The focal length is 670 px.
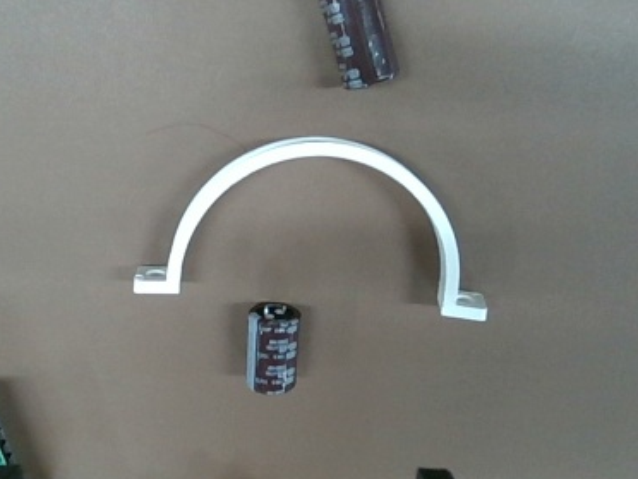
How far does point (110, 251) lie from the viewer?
37.7 cm

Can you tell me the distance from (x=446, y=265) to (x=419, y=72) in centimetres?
10.5

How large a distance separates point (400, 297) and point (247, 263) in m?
0.093

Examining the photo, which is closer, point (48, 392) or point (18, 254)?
point (18, 254)

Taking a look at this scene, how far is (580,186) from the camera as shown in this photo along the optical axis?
0.389 meters

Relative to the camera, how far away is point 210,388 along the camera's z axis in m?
0.410

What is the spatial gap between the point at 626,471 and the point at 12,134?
0.438 m

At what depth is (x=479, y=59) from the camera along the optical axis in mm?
363

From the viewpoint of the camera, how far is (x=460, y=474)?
1.456 ft

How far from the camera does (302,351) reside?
0.407 meters

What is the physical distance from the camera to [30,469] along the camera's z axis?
0.416m

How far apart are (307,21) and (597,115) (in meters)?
0.167

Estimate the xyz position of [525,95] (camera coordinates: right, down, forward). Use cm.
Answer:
(11.1, -7.8, 37.1)

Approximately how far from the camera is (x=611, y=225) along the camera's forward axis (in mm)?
398

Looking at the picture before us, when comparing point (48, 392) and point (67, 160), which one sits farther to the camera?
point (48, 392)

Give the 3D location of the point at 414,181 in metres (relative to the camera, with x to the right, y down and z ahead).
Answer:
(0.049, -0.030, 0.356)

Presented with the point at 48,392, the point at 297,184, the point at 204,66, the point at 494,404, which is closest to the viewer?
the point at 204,66

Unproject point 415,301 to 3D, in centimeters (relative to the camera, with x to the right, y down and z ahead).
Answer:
(5.7, 3.7, 40.3)

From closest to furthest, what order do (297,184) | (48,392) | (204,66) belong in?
(204,66) < (297,184) < (48,392)

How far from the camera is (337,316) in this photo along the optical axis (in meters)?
0.402

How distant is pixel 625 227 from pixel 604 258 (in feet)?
0.069

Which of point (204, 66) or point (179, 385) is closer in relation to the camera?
point (204, 66)

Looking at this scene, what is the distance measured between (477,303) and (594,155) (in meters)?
0.104
